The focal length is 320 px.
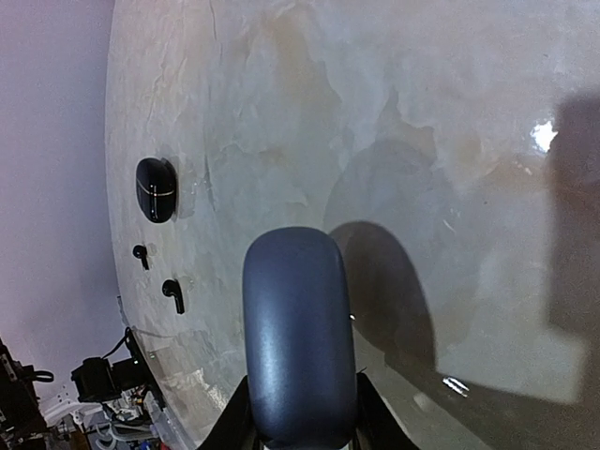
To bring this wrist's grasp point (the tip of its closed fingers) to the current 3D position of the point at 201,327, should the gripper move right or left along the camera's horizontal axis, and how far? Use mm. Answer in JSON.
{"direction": "left", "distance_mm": 80}

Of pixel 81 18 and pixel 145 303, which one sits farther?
pixel 81 18

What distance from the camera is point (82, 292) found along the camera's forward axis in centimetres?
62.9

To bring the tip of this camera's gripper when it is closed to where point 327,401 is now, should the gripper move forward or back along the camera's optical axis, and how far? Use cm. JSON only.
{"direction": "back", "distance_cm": 3.0}

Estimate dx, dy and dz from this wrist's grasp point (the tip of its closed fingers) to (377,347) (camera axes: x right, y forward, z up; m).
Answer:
(0.025, 0.011, 0.010)

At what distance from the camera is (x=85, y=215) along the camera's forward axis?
0.586 meters

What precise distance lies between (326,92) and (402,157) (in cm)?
3.7

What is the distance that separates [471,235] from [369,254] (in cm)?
3.5

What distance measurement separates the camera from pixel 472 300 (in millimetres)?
76

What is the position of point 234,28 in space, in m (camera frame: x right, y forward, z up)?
(-0.034, 0.139, 0.098)

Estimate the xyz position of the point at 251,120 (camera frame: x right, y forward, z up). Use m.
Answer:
(-0.023, 0.139, 0.047)

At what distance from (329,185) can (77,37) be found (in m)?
0.662

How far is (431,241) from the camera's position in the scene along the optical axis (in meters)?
0.083

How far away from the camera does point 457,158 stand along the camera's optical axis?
2.91 inches

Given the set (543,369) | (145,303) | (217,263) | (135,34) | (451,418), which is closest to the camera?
(543,369)

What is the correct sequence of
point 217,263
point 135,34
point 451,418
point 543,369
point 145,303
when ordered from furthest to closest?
point 145,303 > point 135,34 > point 217,263 > point 451,418 > point 543,369

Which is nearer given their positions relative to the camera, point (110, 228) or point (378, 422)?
point (378, 422)

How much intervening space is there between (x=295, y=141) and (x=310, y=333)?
76mm

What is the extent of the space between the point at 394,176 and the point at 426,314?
42 millimetres

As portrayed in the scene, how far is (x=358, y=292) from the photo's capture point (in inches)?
4.20

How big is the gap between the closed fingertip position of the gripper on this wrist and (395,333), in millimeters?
34

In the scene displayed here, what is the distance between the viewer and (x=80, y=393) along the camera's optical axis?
0.442m

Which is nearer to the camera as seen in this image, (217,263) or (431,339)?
(431,339)

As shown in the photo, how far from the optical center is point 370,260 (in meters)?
0.101

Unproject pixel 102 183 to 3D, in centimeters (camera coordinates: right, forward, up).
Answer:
(-42.5, 59.0, 8.6)

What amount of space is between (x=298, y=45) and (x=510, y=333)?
0.118 metres

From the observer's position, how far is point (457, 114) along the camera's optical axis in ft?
0.234
